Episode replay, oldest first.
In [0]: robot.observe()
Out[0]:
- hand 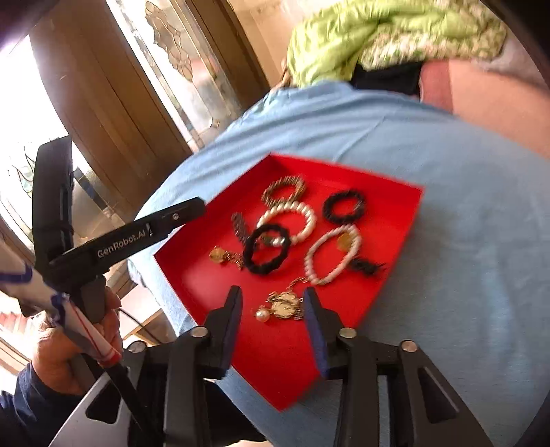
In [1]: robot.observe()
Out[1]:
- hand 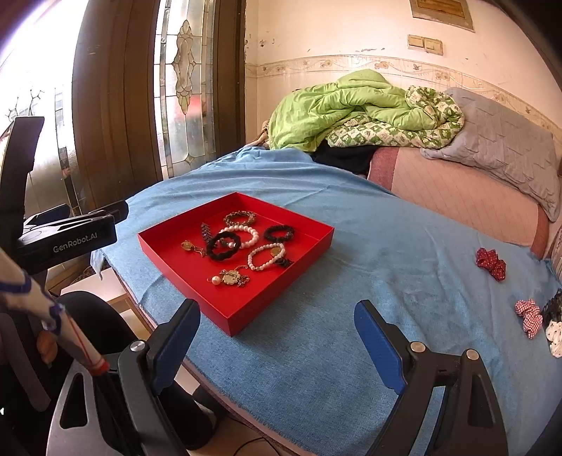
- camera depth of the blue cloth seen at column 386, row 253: 36 centimeters.
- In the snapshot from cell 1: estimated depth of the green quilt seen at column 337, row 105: 70 centimeters.
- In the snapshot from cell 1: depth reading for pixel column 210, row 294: 26 centimeters.
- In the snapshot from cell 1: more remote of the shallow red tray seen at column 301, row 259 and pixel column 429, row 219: Pixel column 429, row 219.
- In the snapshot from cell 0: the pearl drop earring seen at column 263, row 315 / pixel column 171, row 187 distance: 40 centimeters.
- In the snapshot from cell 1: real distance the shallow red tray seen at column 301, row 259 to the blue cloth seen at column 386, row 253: 18 centimeters.
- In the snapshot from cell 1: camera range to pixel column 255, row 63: 103 centimeters.
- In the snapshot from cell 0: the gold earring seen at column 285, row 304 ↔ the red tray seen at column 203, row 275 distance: 11 centimeters.
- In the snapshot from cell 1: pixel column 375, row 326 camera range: 9 centimeters.
